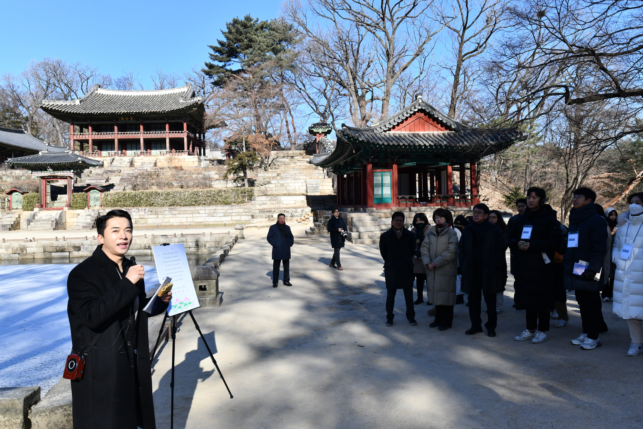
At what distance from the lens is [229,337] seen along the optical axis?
5449mm

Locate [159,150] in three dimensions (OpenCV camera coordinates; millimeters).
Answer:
(-14484, -5742, 38878)

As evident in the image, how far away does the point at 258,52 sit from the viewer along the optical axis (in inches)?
1589

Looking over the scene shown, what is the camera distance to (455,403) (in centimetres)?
346

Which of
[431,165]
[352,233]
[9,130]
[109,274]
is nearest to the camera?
[109,274]

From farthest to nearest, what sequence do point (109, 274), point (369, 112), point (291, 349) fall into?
point (369, 112) > point (291, 349) > point (109, 274)

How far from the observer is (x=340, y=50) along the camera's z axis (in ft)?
100.0

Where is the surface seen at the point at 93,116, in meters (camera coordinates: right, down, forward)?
(-19.79, -8.52, 37.75)

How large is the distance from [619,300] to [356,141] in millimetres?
13048

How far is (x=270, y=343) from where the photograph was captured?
5.20 meters

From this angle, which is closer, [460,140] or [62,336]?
[62,336]

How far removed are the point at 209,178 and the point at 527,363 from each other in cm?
3059

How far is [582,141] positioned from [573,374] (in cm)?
519

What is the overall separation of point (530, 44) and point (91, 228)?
24.4 metres

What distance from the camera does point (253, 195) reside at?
28087mm

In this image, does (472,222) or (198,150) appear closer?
(472,222)

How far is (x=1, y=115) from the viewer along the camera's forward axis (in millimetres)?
46493

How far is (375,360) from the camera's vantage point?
452 centimetres

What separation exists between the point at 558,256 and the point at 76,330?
5025 mm

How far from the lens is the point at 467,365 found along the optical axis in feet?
13.9

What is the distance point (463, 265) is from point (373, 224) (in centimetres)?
1042

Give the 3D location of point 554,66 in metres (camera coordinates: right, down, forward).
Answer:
(4.32, -2.74, 7.77)

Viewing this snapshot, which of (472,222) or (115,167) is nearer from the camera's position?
(472,222)
